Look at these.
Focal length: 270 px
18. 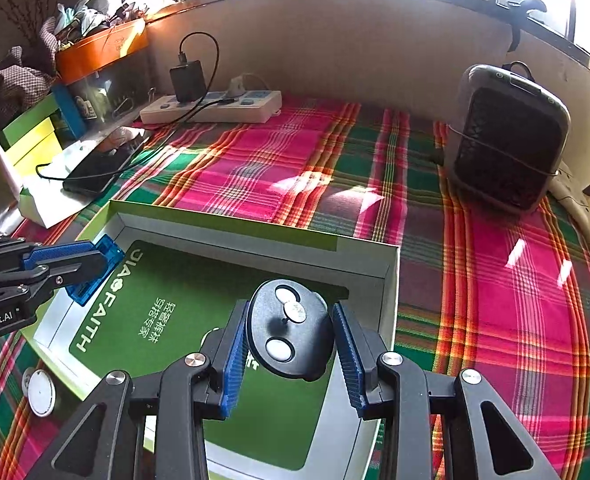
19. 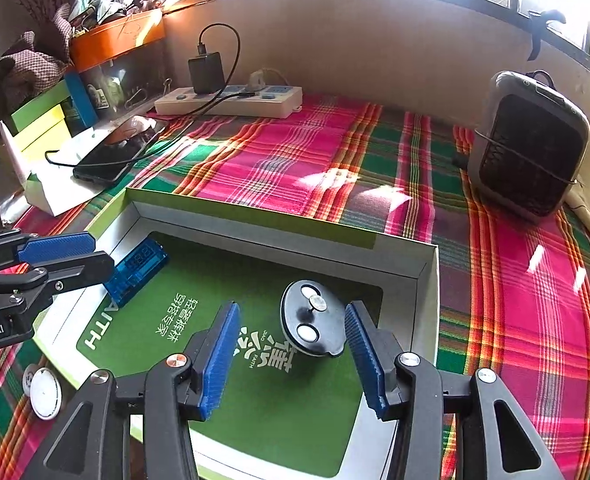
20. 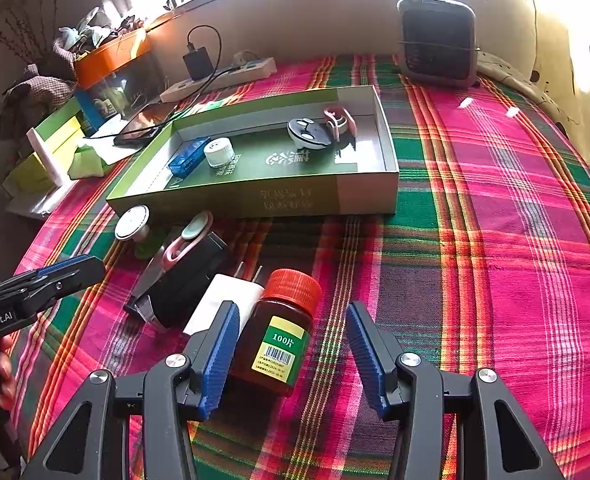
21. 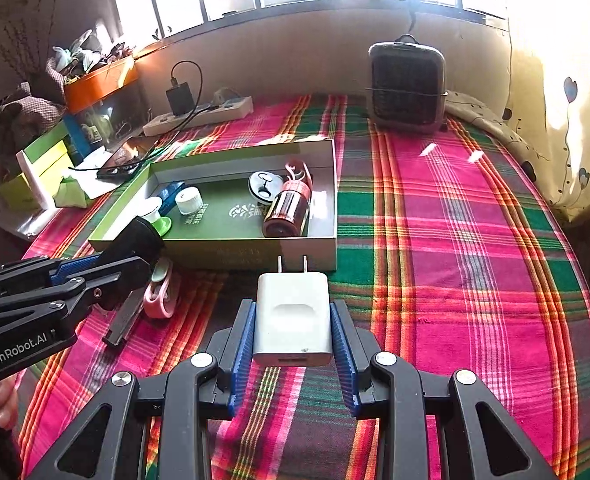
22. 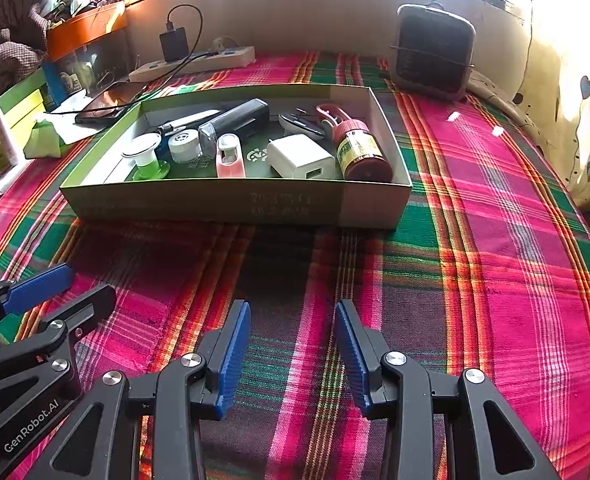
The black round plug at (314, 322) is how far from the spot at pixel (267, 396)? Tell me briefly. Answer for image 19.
Just about 0.048 m.

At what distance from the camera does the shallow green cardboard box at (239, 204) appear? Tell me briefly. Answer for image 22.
Roughly 0.152 m from the viewpoint.

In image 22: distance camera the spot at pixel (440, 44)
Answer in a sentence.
It's about 0.246 m away.

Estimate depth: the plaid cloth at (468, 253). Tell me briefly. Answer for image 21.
Maybe 0.193 m.

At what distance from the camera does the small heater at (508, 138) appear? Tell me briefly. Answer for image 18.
Somewhere near 0.170 m.

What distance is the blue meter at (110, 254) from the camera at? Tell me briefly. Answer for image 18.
Roughly 0.160 m.

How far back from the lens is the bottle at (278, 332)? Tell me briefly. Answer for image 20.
0.107 m or so.

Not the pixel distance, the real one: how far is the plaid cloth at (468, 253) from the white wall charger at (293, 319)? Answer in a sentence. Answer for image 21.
They're about 0.170 m apart.

